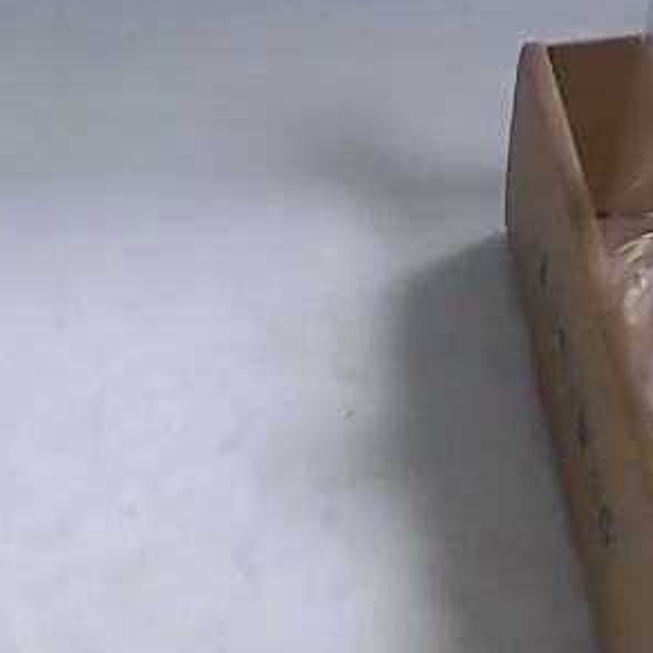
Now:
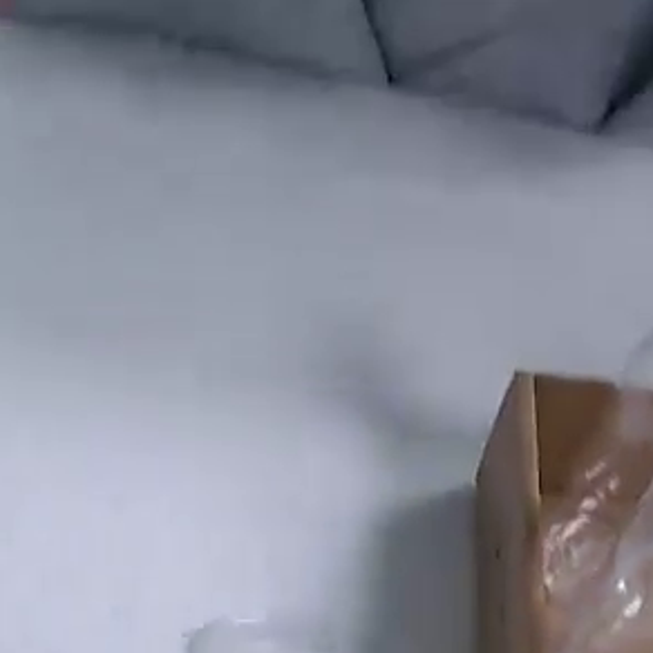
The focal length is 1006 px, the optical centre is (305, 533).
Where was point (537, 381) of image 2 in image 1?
[552, 52]
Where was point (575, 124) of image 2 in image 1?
out of view
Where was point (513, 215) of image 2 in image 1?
out of view
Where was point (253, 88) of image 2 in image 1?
out of view
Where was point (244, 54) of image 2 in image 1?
out of view
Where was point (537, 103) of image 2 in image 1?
out of view
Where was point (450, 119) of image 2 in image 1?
out of view
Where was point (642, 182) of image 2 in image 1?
out of view
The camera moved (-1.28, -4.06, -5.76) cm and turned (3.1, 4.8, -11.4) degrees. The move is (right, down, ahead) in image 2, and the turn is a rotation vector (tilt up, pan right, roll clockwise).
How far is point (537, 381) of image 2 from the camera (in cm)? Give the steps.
Match in image 1: (552, 52)
Lens distortion: small
Corrected for the turn = (552, 52) rotated by (-3.1, -4.8, 11.4) degrees = (541, 173)
Disparity in y = 173 - 381 = -208 px
Pixels from centre = 173 - 533 = -360 px
Depth = (focal length * move down - pixels from centre * move ahead) / disparity = (1006 * (-4.06) - (-360) * (-5.76)) / (-208) = (-4084.36 - 2073.6) / (-208) = -6157.96 / (-208) = 29.6 cm
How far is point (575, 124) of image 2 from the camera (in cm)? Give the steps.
Match in image 1: out of view, so can't triangulate
Depth: about 42.7 cm
